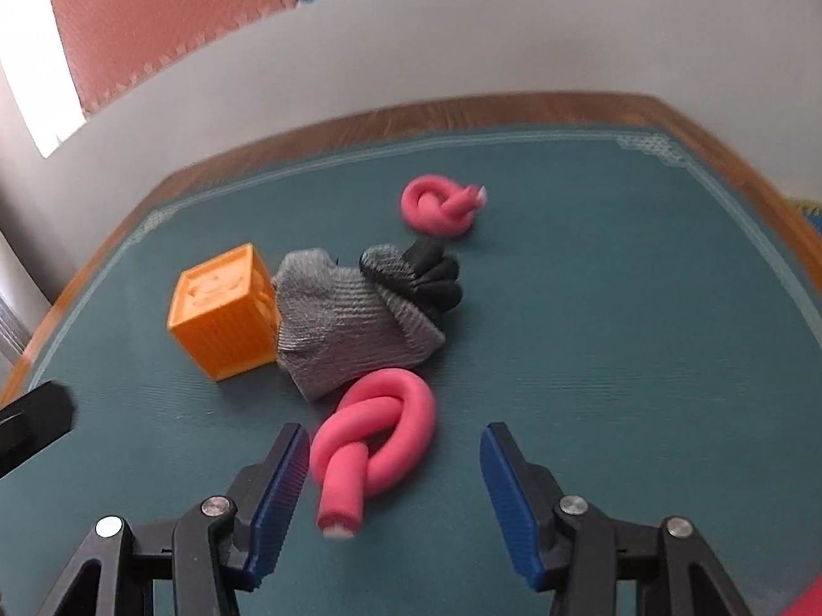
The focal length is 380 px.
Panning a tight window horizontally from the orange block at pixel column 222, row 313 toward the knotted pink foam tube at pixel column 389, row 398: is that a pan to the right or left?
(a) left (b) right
b
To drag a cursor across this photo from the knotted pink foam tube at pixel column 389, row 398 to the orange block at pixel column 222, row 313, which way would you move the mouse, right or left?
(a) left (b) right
a
